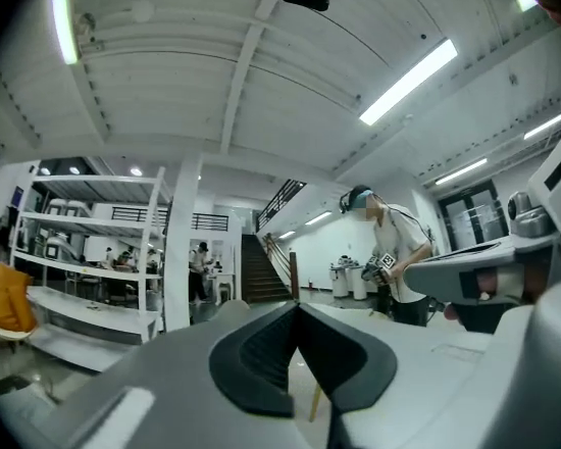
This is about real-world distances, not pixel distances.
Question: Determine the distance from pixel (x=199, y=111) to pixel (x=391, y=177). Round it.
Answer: about 3.7 m

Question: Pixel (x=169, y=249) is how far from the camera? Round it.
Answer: about 1.6 m

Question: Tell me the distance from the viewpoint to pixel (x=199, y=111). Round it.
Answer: about 1.5 m

